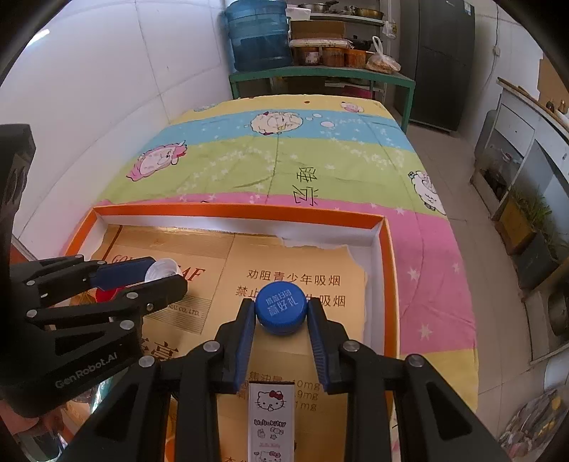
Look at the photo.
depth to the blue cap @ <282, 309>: 4.6 in
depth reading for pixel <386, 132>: 11.2 in
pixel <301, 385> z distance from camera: 4.2 in
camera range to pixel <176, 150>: 11.7 in
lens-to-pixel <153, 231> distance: 7.4 in
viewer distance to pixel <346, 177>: 8.5 in
